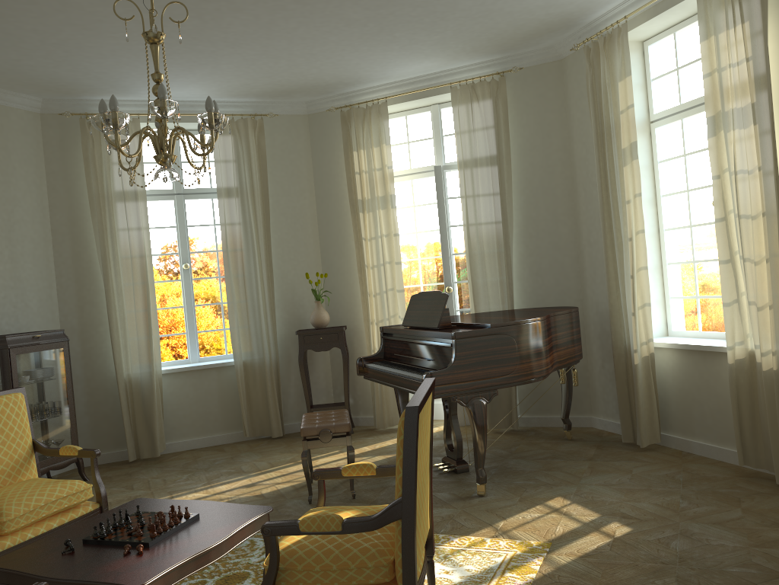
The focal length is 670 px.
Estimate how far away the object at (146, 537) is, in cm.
310.1
